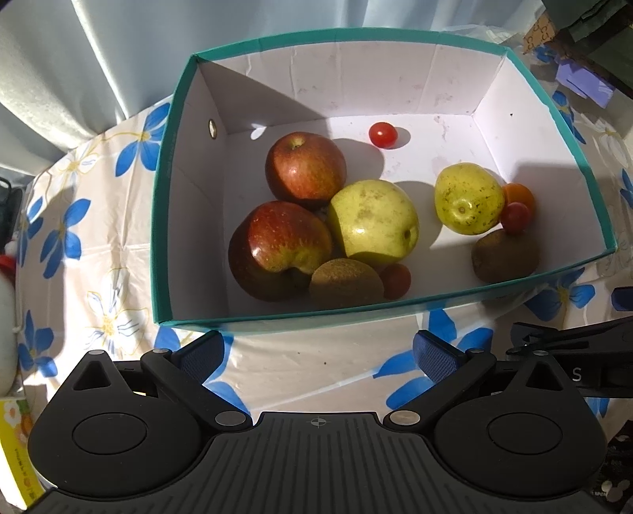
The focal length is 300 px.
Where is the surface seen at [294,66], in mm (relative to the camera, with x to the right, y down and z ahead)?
(-18, -162, 209)

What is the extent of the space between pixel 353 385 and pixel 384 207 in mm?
132

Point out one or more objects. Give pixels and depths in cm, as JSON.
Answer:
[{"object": "cherry tomato", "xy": [397, 280], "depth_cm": 21.0}, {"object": "teal box", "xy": [395, 305], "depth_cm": 12.1}, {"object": "smooth yellow-green pear", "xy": [372, 222], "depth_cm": 18.5}, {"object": "fuzzy brown kiwi", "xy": [346, 283], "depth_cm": 16.7}]

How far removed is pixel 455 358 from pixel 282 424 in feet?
0.229

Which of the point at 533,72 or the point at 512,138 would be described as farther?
the point at 533,72

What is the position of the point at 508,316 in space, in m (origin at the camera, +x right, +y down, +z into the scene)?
(0.168, 0.049, 0.216)

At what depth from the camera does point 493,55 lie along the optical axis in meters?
0.189

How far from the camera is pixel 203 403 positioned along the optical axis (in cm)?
6.6

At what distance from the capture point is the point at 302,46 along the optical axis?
189 millimetres

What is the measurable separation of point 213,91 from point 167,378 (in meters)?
0.237

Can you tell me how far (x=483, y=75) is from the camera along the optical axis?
21.6 cm

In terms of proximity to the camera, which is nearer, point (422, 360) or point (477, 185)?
point (422, 360)

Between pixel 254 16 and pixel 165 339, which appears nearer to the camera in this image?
pixel 165 339

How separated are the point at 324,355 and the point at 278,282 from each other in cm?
7.6

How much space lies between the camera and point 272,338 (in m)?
0.221

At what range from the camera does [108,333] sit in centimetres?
22.4

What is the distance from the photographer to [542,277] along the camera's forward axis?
0.403ft

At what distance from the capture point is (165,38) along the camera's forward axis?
0.227 m
